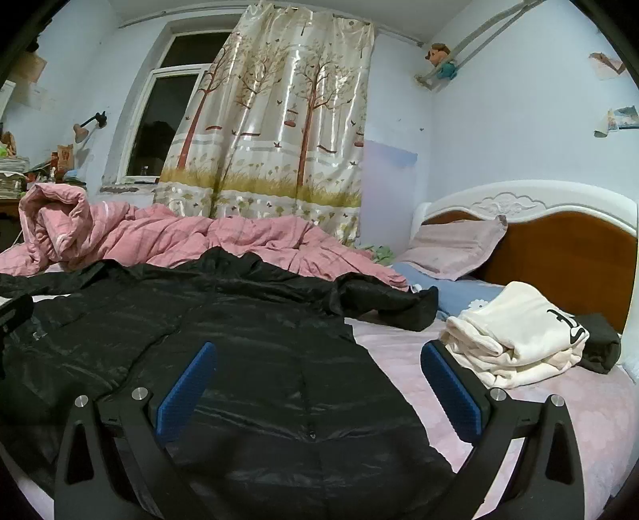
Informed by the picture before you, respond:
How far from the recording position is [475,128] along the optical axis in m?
1.02

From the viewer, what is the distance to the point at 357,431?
0.17 metres

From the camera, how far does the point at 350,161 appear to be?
1.37 m

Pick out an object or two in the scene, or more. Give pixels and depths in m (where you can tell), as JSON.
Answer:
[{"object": "dark garment", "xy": [599, 340]}, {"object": "pillows", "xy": [455, 248], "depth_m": 0.886}]

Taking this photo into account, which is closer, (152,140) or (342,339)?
(342,339)

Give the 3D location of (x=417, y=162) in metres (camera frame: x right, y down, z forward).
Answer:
(0.690, -0.747, 1.503)

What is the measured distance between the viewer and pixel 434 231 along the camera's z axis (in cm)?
119.5

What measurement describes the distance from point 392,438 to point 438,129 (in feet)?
6.01

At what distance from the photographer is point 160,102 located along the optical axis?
1.27 m

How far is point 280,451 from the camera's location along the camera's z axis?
0.14 m

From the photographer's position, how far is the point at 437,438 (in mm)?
176

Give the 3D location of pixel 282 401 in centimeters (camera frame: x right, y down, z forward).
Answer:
(-3.5, 12.5, 20.8)

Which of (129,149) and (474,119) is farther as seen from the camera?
(129,149)

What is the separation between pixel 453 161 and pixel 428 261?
82.8 cm

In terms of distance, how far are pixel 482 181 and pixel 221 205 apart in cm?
141.2

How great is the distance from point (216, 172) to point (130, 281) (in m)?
0.96

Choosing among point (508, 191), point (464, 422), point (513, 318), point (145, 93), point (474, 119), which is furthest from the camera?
point (145, 93)

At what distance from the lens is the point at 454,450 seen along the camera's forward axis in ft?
0.51
